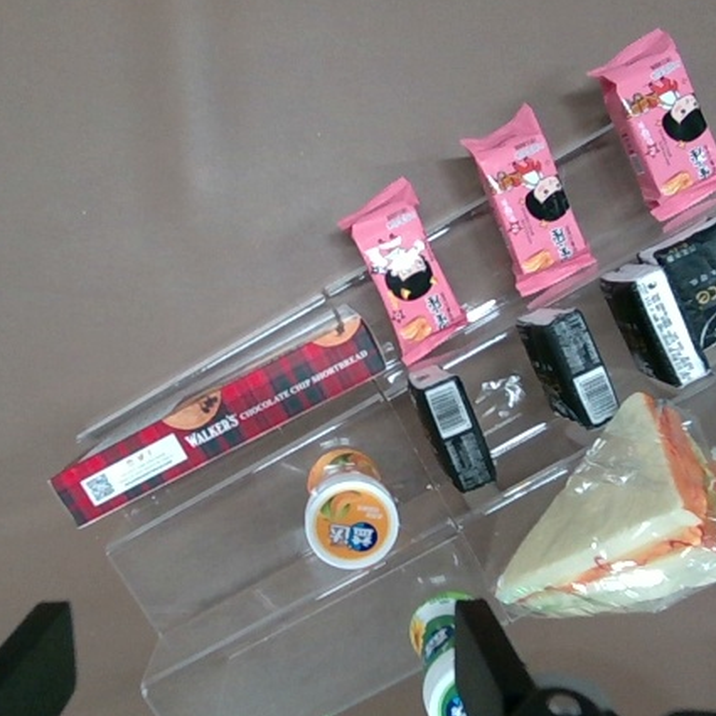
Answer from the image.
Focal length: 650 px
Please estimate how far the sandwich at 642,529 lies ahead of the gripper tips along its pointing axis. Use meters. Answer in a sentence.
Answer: Along the tool axis, the sandwich at 642,529 sits beyond the tool tip by 0.149 m.
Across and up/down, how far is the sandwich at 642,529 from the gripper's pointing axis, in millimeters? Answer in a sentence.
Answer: To center the sandwich at 642,529 on the tool axis, the gripper moves 167 mm right and 36 mm down.
